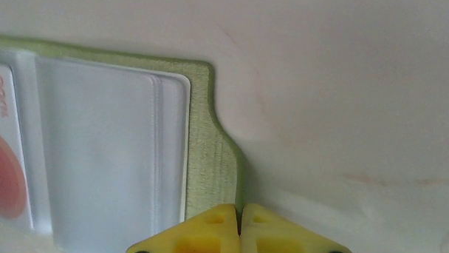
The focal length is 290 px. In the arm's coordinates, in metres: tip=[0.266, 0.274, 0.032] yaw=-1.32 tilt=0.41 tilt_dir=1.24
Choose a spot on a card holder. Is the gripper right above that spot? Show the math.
Card holder: pixel (107, 128)
Going straight down, the gripper lands at: (255, 193)
Gap right in the picture: about -0.066 m
Gap up in the picture: about 0.020 m
Picture right, in the arm's axes = (cos(yaw), sin(yaw)) = (cos(-1.32), sin(-1.32)) = (0.248, -0.969)
Picture up, in the arm's axes = (-sin(yaw), cos(yaw)) = (0.969, 0.248)
Move = gap right * picture right + gap up * picture up = -0.066 * (0.248, -0.969) + 0.020 * (0.969, 0.248) = (0.003, 0.069) m
Target = tip + move = (0.266, 0.274) + (0.003, 0.069) = (0.269, 0.343) m
Distance to move = sqrt(0.003^2 + 0.069^2) = 0.069 m
Lined up (within 0.02 m)? 0.069 >= 0.02, so no
